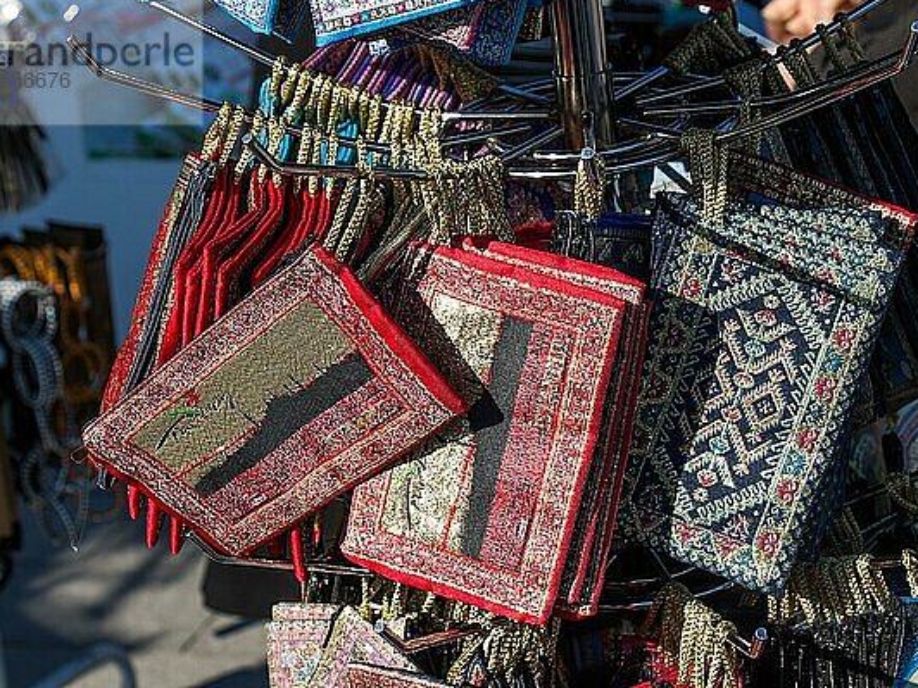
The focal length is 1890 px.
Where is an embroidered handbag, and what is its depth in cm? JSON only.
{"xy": [753, 381], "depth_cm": 93.7}
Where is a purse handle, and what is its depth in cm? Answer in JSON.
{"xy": [708, 171], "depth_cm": 93.0}
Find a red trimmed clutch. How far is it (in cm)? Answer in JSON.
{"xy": [275, 409], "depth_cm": 92.8}
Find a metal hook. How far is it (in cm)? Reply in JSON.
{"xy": [834, 92], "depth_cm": 93.4}
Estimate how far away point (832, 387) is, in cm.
93.1
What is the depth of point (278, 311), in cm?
91.4
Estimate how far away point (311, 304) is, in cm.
91.2
